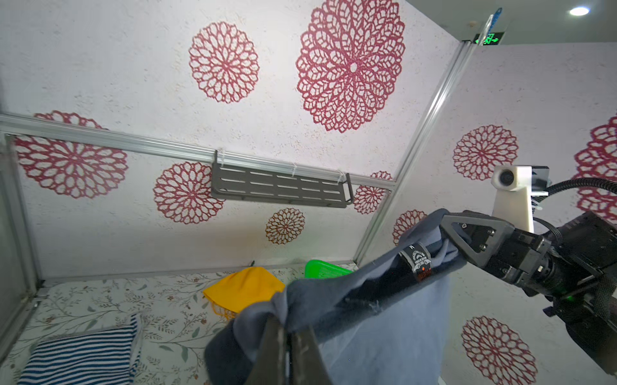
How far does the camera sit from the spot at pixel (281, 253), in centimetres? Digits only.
92.3
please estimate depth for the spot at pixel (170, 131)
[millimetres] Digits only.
564
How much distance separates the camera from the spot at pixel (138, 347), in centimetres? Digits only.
52.7
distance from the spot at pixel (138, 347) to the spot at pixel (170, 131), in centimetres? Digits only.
50.8
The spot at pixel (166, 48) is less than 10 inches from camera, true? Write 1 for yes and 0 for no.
0
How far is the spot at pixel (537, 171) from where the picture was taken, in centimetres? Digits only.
26.9
